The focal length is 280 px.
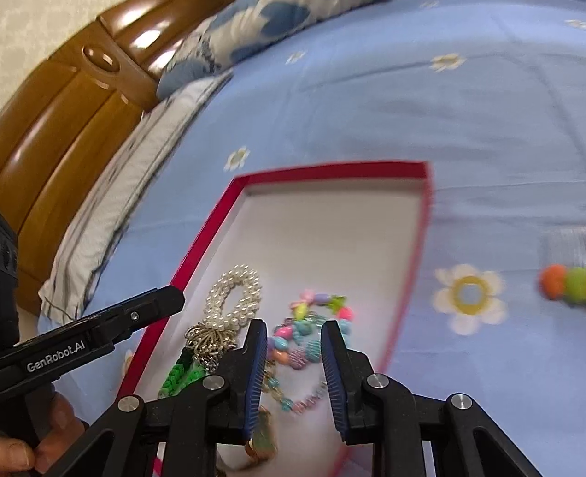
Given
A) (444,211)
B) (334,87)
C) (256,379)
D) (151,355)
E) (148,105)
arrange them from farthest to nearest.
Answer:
(148,105) → (334,87) → (151,355) → (444,211) → (256,379)

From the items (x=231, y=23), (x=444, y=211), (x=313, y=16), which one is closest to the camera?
(x=444, y=211)

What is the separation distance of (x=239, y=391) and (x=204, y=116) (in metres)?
0.655

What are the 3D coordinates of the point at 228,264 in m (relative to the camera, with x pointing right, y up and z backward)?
(-0.063, -0.025, -0.272)

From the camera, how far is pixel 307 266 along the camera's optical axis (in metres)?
0.220

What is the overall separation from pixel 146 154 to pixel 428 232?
603 mm

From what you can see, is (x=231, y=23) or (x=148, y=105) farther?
(x=148, y=105)

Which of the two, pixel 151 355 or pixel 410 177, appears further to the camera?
pixel 151 355

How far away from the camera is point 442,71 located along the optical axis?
263mm

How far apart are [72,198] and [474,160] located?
1005 millimetres

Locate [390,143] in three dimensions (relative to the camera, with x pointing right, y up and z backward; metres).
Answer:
(0.092, 0.091, -0.249)

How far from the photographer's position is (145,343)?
23.4cm

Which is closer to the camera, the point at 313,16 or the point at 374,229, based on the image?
the point at 374,229

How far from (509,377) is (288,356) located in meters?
0.139

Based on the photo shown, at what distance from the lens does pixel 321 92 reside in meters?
0.371

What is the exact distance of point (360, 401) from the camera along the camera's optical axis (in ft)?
0.231

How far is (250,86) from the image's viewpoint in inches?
21.48

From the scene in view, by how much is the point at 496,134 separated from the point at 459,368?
0.192m

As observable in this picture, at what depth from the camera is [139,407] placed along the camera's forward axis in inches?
2.36

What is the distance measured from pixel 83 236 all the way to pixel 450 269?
2.036 feet

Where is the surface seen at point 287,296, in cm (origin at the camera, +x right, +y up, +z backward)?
(-0.4, -4.4, -21.3)

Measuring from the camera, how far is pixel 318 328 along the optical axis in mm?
183

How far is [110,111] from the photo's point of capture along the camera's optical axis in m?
0.788
